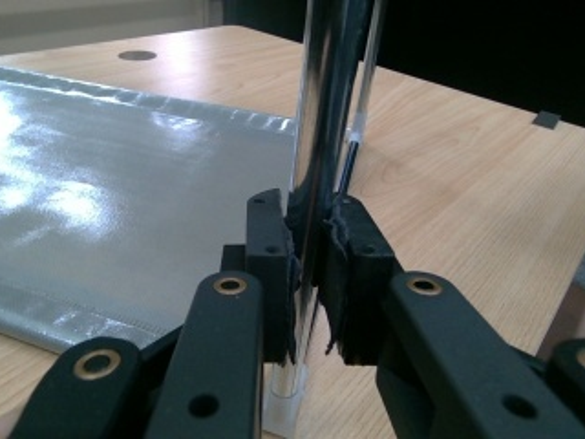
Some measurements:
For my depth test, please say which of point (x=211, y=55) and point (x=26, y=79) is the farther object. Point (x=211, y=55)
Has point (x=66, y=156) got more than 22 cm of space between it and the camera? Yes
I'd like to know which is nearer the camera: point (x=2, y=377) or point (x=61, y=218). Point (x=2, y=377)
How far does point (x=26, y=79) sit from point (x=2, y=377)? About 36.9 cm
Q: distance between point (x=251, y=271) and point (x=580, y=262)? About 25.2 cm
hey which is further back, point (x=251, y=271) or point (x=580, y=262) Point (x=580, y=262)
